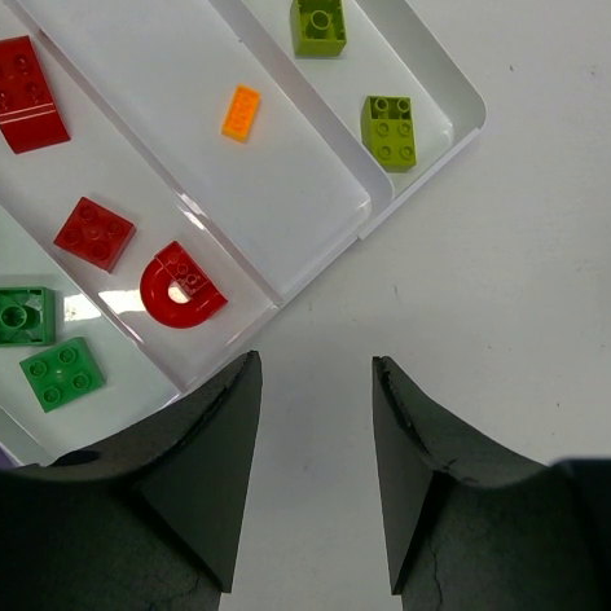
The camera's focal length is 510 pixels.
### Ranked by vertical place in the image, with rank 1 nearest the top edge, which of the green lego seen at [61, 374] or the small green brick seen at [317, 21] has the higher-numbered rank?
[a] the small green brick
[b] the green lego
b

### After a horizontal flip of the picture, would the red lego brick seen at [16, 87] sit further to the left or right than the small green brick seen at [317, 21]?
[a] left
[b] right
b

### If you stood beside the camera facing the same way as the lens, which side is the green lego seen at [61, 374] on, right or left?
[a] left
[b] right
a

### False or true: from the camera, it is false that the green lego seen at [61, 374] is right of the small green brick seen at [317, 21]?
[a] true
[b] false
a

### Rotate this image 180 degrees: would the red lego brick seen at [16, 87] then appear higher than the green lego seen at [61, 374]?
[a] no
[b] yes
a

